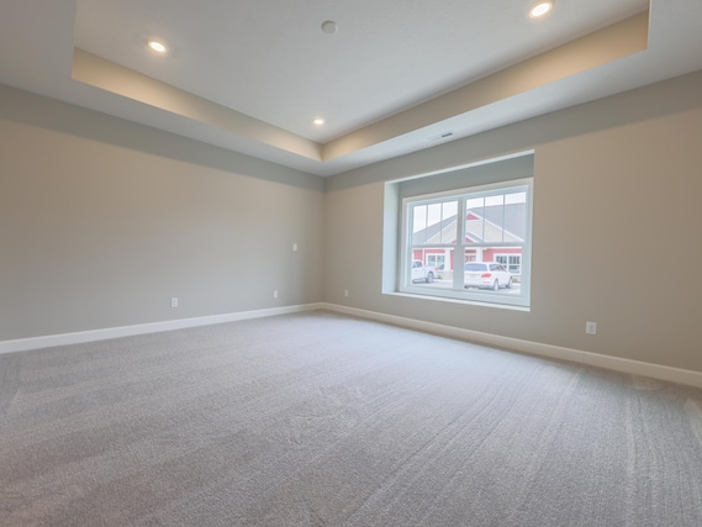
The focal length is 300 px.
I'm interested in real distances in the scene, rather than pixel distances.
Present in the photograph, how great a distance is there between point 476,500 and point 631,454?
3.51ft

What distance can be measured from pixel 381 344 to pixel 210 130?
354 centimetres

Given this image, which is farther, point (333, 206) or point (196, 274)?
point (333, 206)

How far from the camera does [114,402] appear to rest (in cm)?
201

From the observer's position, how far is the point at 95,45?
2619 mm

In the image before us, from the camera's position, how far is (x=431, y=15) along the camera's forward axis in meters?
2.38

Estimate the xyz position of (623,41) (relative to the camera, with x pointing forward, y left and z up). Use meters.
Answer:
(2.49, -2.18, 1.78)

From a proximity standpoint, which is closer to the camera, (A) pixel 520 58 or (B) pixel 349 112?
(A) pixel 520 58

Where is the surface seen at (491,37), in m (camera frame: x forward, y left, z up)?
(2.64, -1.21, 1.97)

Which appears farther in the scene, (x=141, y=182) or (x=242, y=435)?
(x=141, y=182)

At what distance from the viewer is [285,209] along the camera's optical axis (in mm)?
5353

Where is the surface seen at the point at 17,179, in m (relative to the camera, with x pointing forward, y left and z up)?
(2.88, 3.45, 0.87)

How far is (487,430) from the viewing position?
75.6 inches

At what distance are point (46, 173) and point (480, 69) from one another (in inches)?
186

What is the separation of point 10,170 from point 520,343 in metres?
5.87

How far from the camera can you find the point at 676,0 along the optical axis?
201cm

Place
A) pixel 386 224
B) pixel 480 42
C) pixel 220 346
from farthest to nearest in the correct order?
pixel 386 224
pixel 220 346
pixel 480 42

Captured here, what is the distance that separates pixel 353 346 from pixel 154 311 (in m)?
2.71

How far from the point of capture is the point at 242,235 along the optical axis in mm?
4764

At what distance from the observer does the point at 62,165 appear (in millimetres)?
3117

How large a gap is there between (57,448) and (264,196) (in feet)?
13.5

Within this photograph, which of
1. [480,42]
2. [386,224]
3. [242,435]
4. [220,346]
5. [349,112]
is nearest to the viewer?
[242,435]

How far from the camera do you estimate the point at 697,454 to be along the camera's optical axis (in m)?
1.76
